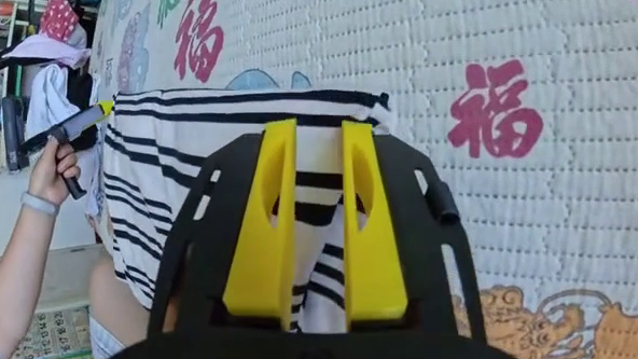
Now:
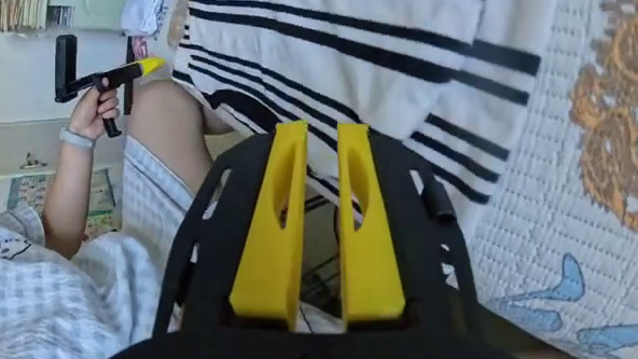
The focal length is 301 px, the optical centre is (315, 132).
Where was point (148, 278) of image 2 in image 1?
out of view
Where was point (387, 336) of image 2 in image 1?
on the gripper
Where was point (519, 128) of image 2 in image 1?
out of view
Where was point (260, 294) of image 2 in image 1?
on the gripper
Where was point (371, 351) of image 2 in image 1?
on the gripper
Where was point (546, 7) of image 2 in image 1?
hidden
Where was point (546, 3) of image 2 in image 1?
hidden
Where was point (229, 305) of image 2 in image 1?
on the gripper
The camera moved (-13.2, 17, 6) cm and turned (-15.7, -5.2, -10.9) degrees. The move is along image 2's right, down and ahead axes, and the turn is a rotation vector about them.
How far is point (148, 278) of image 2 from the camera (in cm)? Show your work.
Same point in image 1: out of view, so can't triangulate
Estimated depth ≈ 33.7 cm
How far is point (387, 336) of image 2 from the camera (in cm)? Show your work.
Same point in image 1: it moves with the camera, so can't triangulate
Estimated depth ≈ 4.8 cm
